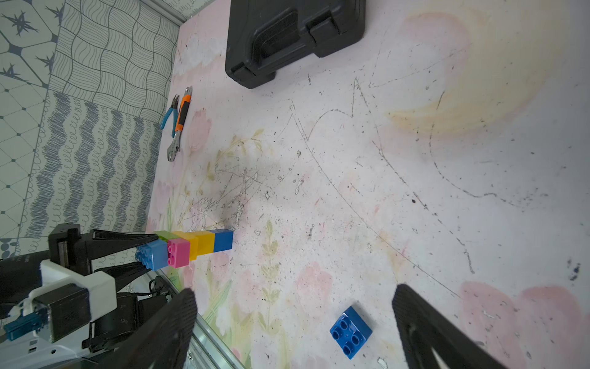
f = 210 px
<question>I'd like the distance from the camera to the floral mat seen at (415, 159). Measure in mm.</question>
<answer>221</answer>
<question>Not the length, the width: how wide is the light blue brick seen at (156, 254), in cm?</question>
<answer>4.4</answer>
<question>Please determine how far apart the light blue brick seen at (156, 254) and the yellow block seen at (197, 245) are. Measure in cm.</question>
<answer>5.4</answer>
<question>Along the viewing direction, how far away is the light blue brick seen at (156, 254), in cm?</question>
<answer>28.6</answer>
